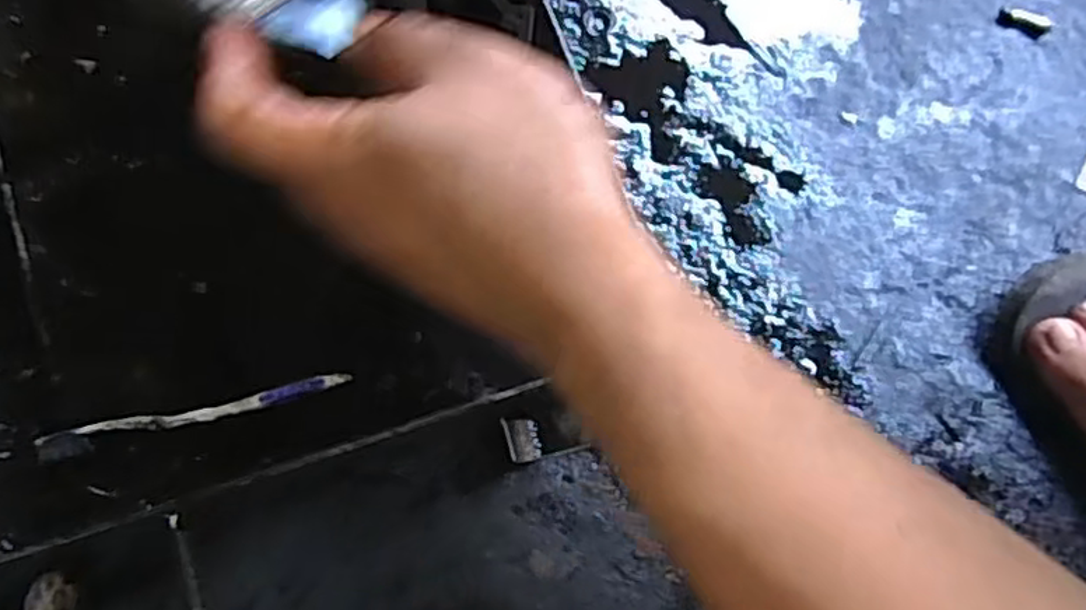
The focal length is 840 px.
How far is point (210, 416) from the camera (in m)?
0.48
